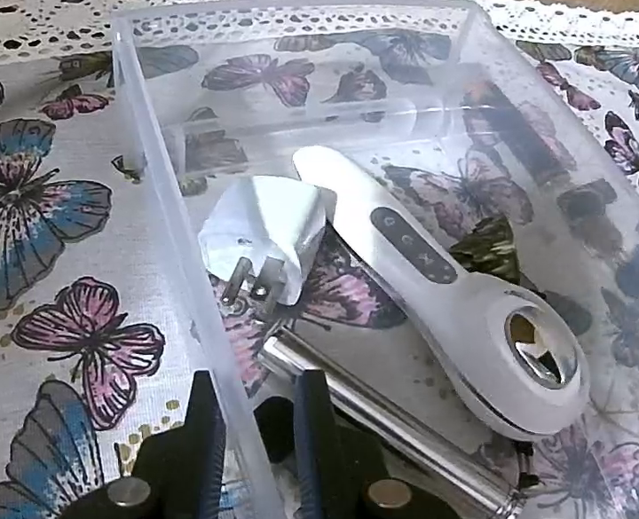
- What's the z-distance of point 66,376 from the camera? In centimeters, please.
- 16.7 cm
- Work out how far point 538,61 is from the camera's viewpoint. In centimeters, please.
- 35.5 cm
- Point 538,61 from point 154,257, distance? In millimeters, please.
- 305 mm
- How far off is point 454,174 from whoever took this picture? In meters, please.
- 0.263 m
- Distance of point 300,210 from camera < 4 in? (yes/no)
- no
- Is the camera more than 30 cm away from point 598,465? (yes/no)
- no
